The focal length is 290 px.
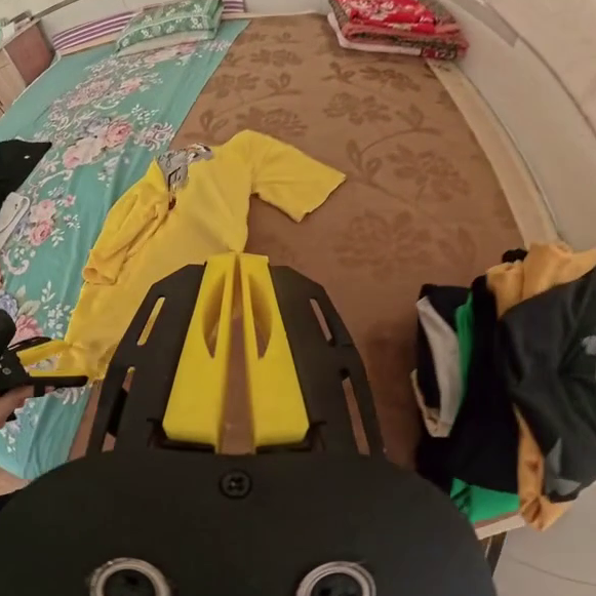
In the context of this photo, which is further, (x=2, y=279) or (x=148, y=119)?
(x=148, y=119)

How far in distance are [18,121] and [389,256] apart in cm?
179.8

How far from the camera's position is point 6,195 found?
1.990ft

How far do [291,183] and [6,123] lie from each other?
1674 mm

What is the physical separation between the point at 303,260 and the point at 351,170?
288 mm

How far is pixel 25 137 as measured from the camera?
75.0cm

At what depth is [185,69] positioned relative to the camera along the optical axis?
0.899m

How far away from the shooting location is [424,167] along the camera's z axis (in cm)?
69.2

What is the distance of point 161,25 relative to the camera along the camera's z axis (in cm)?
91.4

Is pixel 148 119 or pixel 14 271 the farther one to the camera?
pixel 148 119

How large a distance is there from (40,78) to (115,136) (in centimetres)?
136.8

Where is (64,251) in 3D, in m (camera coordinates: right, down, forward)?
(-0.584, -0.104, 0.554)

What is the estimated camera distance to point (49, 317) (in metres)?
0.492

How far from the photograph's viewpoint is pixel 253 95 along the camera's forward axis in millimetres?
815

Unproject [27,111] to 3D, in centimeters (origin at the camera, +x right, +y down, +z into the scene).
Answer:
(-139.5, -97.9, 83.7)

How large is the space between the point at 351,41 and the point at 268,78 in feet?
1.520

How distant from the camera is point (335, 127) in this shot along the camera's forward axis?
747 millimetres

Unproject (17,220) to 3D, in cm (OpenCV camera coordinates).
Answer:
(-84.3, -21.8, 57.0)

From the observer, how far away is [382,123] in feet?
2.496

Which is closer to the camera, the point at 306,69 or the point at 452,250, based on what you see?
the point at 452,250

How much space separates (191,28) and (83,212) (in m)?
1.178
